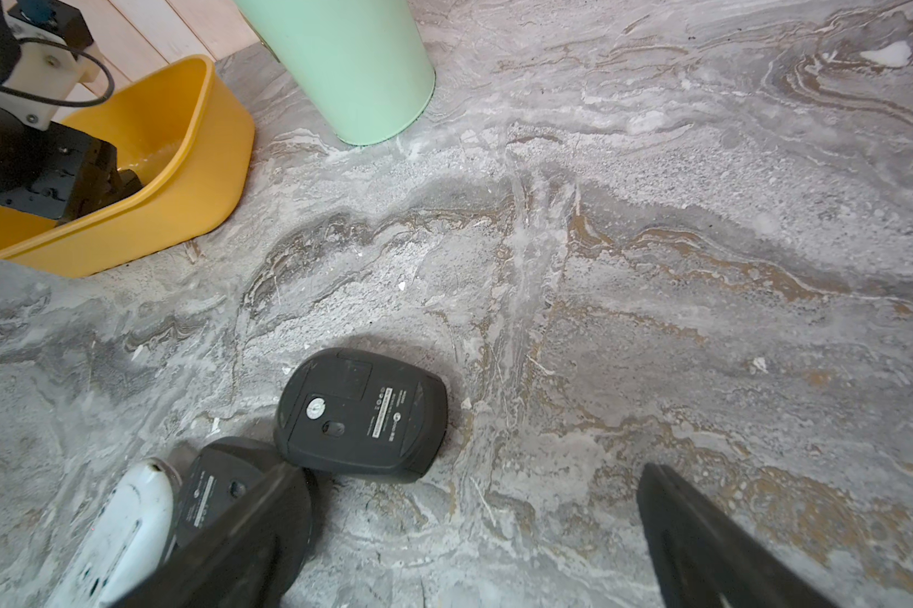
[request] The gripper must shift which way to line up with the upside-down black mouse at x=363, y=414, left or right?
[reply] Left
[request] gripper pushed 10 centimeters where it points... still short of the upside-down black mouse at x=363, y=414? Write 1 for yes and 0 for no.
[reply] 0
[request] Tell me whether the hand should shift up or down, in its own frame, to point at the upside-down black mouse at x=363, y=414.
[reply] Down
